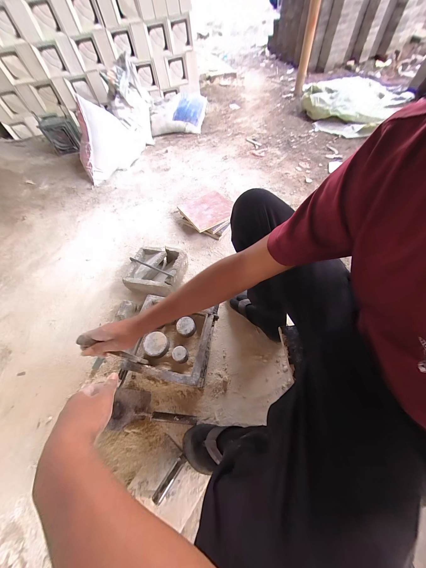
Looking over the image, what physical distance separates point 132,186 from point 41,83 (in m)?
1.071

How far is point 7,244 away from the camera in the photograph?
1008mm

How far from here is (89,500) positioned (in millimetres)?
161

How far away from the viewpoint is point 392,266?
0.659 ft

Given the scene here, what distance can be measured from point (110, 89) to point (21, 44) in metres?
0.579

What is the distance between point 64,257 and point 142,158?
3.106ft

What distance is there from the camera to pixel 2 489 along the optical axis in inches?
21.54

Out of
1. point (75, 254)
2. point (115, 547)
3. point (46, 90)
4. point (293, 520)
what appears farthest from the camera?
point (46, 90)

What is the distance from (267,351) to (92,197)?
4.286ft

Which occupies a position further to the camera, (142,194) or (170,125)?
(170,125)

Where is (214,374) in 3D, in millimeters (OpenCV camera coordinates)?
(4, 311, 656)

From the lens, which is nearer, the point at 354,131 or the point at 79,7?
the point at 79,7

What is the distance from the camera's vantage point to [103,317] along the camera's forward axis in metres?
0.778

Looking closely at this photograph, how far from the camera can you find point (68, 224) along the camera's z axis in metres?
1.051

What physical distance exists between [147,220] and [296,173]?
1008 millimetres

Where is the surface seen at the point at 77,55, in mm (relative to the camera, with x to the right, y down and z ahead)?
(-897, -1507, 1261)

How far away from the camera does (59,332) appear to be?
763mm

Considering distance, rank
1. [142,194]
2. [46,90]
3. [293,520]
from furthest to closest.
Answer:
[46,90] → [142,194] → [293,520]

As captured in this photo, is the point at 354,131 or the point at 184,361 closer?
the point at 184,361

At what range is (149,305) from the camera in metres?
0.671

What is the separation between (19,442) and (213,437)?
626 mm

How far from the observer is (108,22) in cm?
104.6

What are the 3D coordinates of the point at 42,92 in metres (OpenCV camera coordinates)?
(-1.241, -1.391, 1.386)
